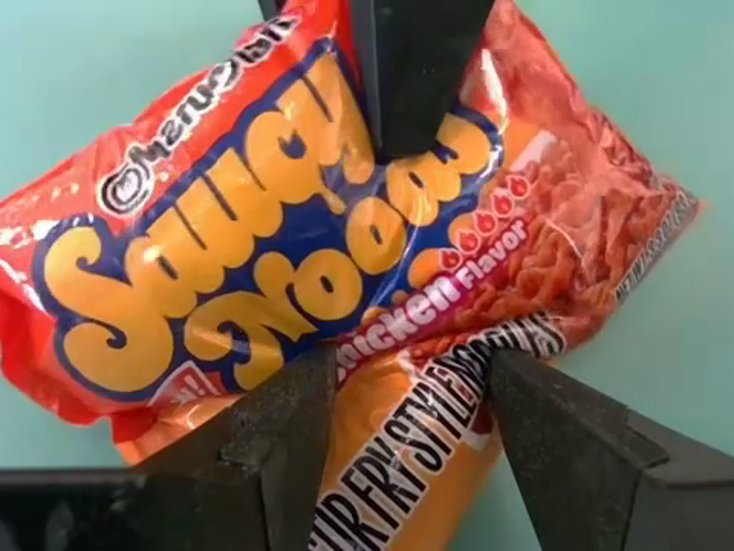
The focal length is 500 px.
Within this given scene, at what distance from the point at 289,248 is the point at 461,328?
3.9 centimetres

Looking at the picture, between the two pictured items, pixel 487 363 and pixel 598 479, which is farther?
pixel 487 363

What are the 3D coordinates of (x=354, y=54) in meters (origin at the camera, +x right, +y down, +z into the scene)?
(-0.002, -0.042, 0.095)

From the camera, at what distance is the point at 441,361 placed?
4.00 inches

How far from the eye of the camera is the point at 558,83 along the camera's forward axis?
0.368 ft

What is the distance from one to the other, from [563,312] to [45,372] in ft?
0.35

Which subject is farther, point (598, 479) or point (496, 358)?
point (496, 358)

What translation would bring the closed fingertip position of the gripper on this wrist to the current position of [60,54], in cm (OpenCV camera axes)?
(-9.8, -8.3, 3.2)

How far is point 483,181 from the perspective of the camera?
0.346ft

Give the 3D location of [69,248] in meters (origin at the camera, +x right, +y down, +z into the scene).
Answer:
(-0.053, -0.005, 0.089)

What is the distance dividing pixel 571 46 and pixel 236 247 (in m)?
0.14

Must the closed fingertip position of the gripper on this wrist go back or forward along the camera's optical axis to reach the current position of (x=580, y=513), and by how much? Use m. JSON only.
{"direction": "back", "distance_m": 0.039}

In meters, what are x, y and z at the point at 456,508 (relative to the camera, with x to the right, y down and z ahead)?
(0.019, 0.049, 0.102)

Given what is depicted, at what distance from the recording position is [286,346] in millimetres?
102

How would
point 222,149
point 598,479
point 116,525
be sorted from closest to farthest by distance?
point 116,525 < point 598,479 < point 222,149

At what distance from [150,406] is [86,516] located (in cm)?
6.7

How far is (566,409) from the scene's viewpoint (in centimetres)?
7.4

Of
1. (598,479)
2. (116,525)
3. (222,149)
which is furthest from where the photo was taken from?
(222,149)

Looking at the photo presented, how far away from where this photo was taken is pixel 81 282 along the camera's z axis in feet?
0.29

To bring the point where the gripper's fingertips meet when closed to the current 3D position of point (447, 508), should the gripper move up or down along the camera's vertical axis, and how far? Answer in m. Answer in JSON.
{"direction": "down", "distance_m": 0.028}

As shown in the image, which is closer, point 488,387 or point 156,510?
point 156,510

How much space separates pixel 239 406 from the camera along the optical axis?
7.6 cm

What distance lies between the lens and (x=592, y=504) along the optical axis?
67mm

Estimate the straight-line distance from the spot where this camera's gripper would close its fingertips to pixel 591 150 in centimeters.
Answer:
6.5

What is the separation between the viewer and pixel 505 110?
107mm

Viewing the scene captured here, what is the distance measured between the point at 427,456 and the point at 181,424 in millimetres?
50

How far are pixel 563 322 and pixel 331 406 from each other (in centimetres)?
5.5
